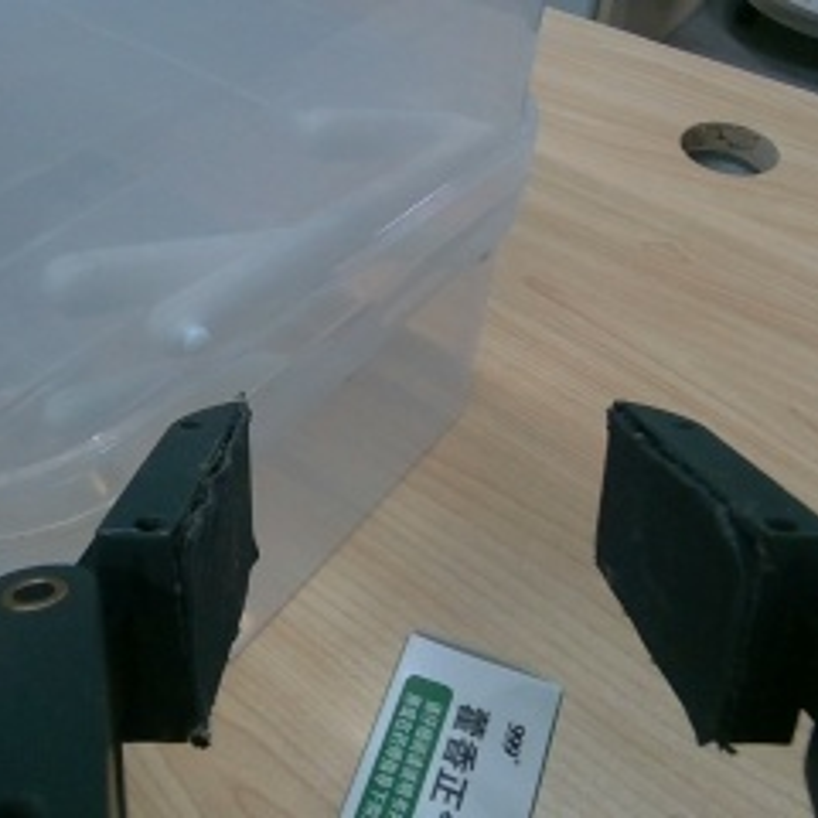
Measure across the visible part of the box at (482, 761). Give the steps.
True size ≈ 2.7 cm
Edge pixels: (377, 723), (540, 783)
Size in pixels = sqrt((540 - 377)^2 + (783 - 723)^2) = 174 px
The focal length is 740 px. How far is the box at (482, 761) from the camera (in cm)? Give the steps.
Distance from the camera = focal length * true size / size in pixels = 740 * 2.7 / 174 = 11.5 cm
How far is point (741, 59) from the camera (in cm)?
160.7
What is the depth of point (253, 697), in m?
0.213
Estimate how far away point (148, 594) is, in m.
0.072
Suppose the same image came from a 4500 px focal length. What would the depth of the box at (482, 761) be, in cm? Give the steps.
Distance from the camera = focal length * true size / size in pixels = 4500 * 2.7 / 174 = 69.8 cm
